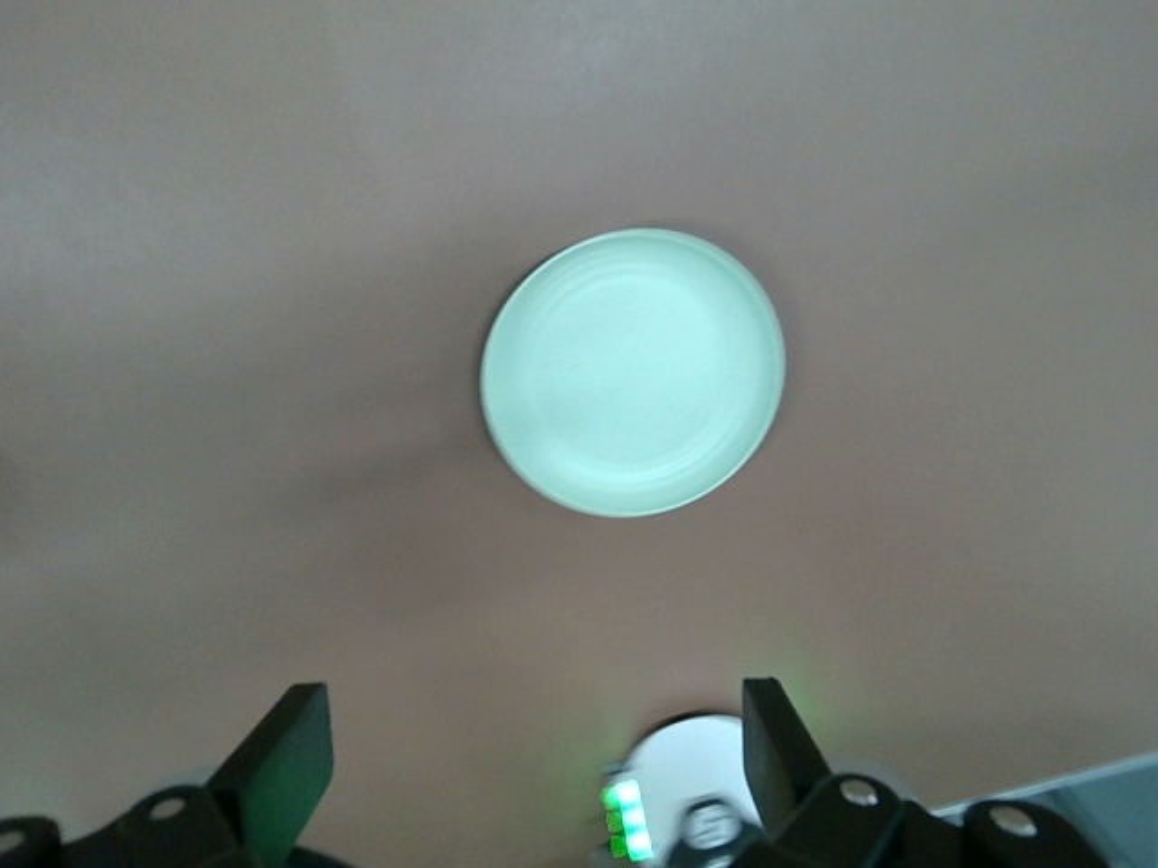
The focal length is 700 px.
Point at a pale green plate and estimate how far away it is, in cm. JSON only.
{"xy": [634, 360], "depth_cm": 53.9}
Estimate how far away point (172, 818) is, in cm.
10.0
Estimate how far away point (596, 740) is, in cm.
70.0
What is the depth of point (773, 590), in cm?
63.9
